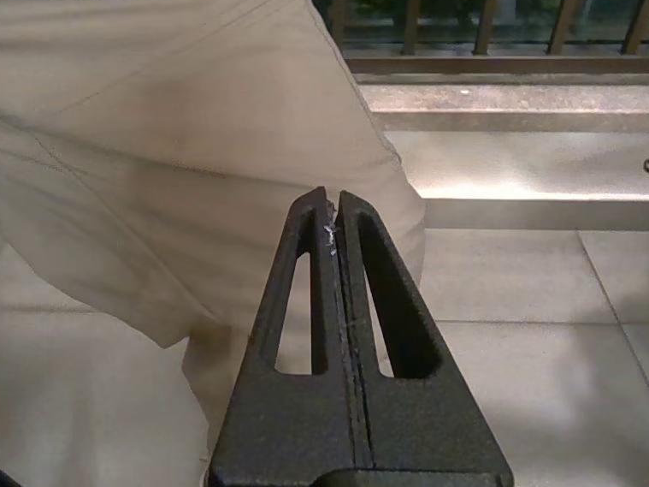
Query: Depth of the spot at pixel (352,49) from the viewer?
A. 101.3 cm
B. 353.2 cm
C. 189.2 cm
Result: A
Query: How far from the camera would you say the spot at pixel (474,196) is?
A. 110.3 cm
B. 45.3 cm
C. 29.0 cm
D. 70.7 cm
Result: A
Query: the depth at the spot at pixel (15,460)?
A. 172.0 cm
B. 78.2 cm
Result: B
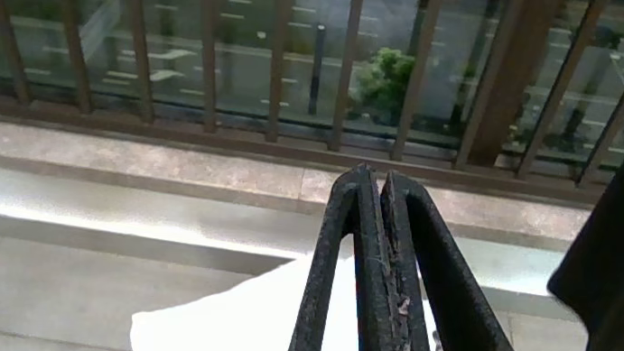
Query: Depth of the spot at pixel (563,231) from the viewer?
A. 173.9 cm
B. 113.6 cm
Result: B
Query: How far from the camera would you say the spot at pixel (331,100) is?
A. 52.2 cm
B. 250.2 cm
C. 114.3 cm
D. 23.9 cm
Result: C
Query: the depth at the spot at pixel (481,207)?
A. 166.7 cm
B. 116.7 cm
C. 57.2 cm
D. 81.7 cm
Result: B
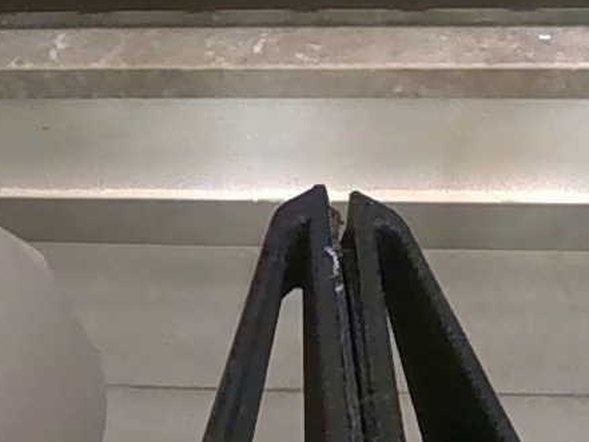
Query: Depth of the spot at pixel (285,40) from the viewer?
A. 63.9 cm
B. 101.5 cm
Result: B
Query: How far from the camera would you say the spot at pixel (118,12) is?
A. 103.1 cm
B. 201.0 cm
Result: A
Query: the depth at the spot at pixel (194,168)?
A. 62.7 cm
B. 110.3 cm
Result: B
